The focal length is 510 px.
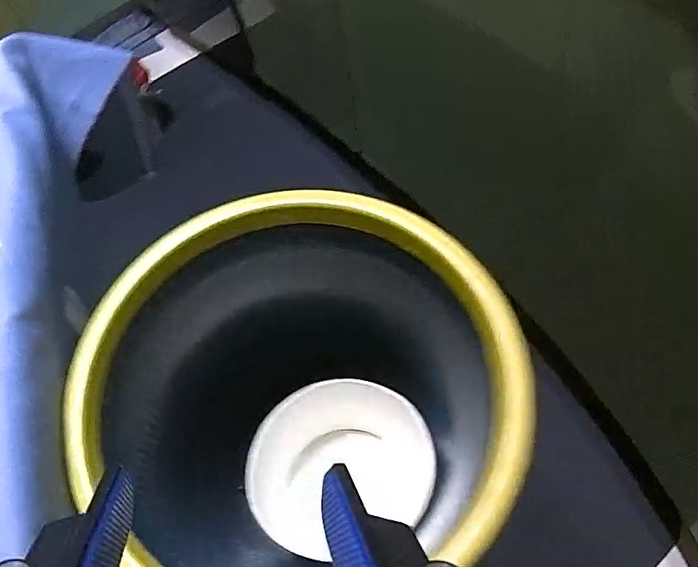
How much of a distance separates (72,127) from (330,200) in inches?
10.17

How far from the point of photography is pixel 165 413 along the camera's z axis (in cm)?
27.7

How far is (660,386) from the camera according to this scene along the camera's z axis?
614 mm

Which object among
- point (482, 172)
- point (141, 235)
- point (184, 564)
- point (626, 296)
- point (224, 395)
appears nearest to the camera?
point (184, 564)

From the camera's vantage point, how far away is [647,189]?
1.563ft

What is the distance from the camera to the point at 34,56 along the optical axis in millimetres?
349

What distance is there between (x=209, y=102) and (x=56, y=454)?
1354 millimetres

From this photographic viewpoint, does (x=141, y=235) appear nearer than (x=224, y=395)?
No

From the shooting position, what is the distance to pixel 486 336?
0.246m

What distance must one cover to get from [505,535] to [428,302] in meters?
0.697

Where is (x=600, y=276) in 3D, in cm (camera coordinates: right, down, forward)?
(33.9, -2.0, 63.0)

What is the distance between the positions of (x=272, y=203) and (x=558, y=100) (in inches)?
15.67

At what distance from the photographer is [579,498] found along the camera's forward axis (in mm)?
810

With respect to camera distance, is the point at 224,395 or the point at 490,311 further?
the point at 224,395

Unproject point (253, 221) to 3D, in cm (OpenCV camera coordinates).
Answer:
(-5.4, -3.6, 28.9)

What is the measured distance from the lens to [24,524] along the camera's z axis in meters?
0.166

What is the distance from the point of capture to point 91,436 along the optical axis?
221 millimetres

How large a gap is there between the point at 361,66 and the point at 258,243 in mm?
642

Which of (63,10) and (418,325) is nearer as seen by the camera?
(418,325)

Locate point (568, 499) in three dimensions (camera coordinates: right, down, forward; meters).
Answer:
(0.415, 0.362, 0.810)

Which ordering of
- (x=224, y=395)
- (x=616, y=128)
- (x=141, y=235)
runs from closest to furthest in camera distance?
(x=224, y=395) → (x=616, y=128) → (x=141, y=235)

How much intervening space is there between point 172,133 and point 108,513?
1.403 meters

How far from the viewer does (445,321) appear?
0.892 feet
